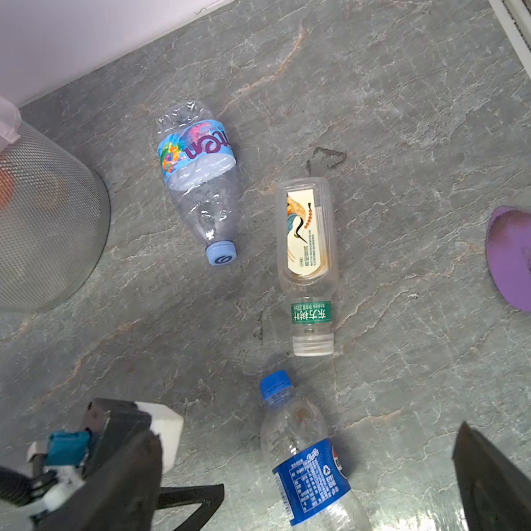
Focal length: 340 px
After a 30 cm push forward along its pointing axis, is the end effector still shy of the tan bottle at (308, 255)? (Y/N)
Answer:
N
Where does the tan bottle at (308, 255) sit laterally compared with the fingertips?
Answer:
Right 0.1 cm
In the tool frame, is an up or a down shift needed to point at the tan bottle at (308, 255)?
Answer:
Down
